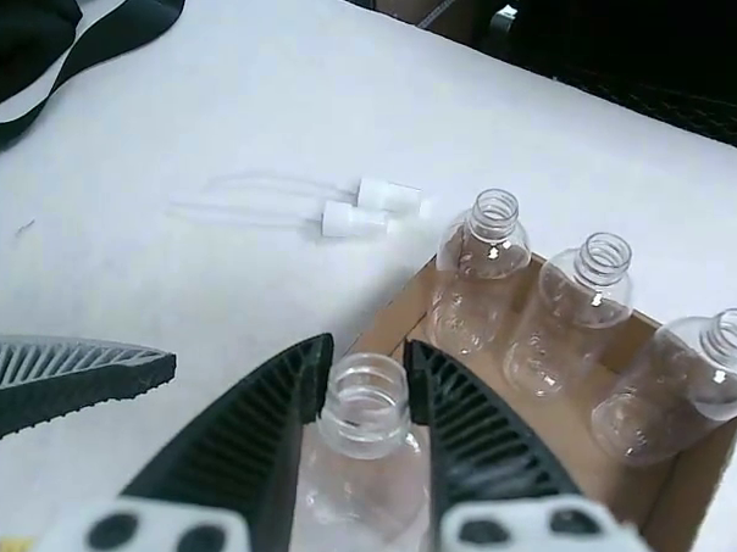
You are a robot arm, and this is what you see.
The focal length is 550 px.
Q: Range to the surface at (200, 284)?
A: 15.6 inches.
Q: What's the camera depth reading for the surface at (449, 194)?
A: 17.8 inches.
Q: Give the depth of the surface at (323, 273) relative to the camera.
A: 16.0 inches.
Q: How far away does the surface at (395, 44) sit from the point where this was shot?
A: 21.8 inches.
